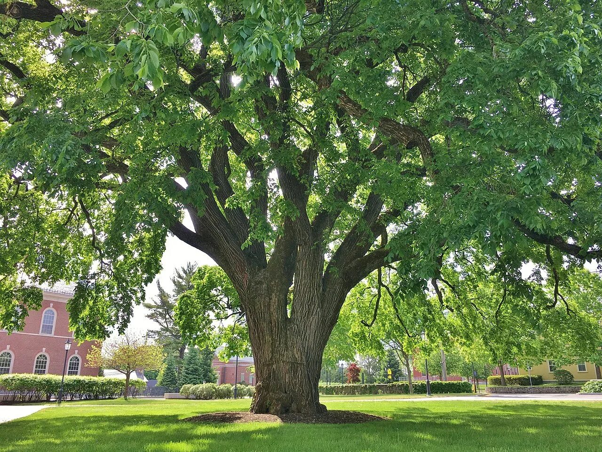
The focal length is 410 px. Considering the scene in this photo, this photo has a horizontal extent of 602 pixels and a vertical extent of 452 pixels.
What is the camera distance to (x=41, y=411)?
656 inches

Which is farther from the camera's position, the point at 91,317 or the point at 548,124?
the point at 91,317

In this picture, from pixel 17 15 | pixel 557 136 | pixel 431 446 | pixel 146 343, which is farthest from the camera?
pixel 146 343

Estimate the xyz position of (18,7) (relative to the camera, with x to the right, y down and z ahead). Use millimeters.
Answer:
(-5402, -4179, 7918)

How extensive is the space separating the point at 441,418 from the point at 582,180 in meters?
7.56

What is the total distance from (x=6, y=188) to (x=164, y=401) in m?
18.8

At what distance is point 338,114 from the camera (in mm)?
9961

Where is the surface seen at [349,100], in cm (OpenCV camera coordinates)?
(98, -251, 833)

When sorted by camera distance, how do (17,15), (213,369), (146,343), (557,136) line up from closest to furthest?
1. (557,136)
2. (17,15)
3. (146,343)
4. (213,369)

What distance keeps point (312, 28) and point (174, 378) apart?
144 ft

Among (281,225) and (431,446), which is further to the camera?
(281,225)

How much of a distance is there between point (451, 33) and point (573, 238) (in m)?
5.38

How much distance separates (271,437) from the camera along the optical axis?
6.93m

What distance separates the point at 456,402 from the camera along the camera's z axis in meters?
20.4

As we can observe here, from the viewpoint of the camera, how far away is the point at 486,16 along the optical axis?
358 inches

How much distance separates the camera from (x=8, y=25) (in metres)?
8.20

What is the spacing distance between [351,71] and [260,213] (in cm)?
362

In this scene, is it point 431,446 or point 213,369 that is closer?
point 431,446

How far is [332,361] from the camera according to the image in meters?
33.7

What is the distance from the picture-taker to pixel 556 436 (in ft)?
26.6

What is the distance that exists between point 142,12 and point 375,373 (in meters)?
78.6

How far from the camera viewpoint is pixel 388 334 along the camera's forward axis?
1748 centimetres

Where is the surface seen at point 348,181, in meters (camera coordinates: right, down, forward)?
(1.14, -1.06, 9.84)
